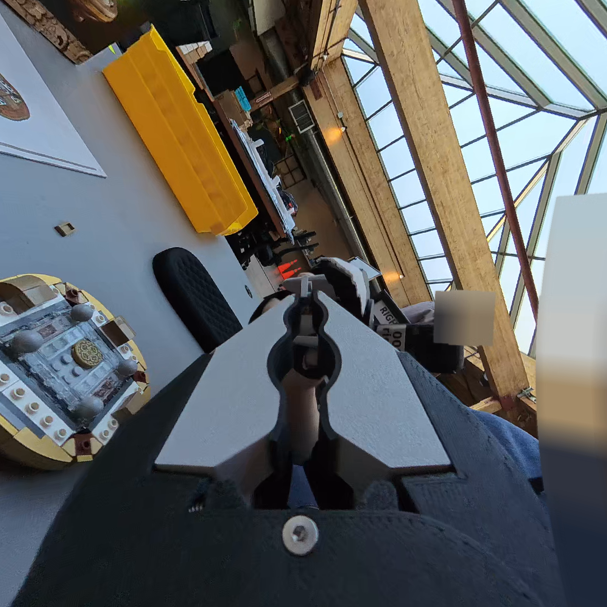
The tan brick @ [64, 229]: more than 10 cm from the lens or not?
A. No
B. Yes
B
Nearer to camera: the point at [168, 13], or the desk @ [44, 203]?
A. the desk @ [44, 203]
B. the point at [168, 13]
A
Find the depth of the yellow bin @ [178, 136].
A. 51.4 cm
B. 19.6 cm
C. 31.7 cm
D. 12.1 cm
A
From the desk @ [44, 203], how far is the point at [437, 215]?
A. 494.3 cm
B. 1074.5 cm
C. 728.8 cm
D. 1584.4 cm
A
depth of the point at [269, 202]
A. 66.7 cm
B. 170.9 cm
C. 41.7 cm
D. 106.8 cm
B
